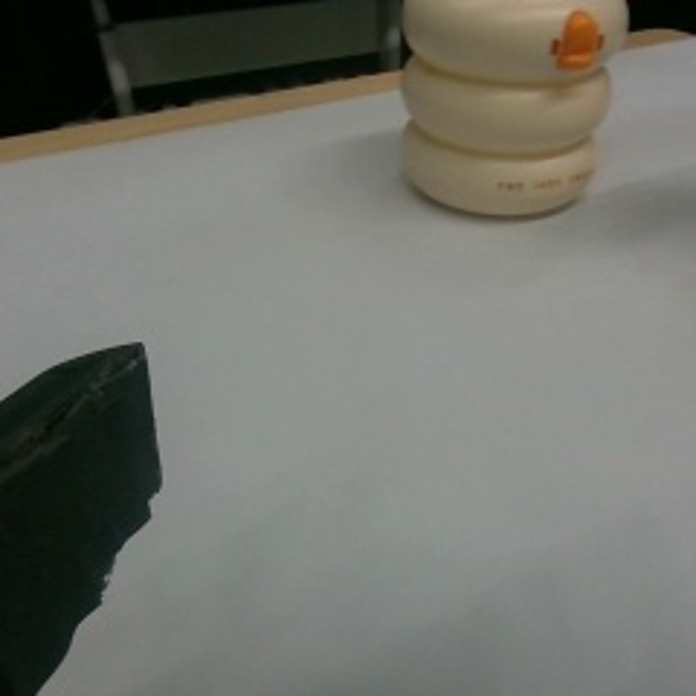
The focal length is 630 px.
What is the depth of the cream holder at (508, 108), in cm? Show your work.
Physical size ≈ 9.3 cm
Edges: (407, 108), (607, 108)
Size in the image = 607 − 407 = 200 px
Distance from the camera = focal length × physical size / size in the image = 630 × 9.3 / 200 = 29.3 cm
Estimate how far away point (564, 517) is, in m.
0.18
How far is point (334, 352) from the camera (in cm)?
23.4
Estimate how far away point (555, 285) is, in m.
0.27
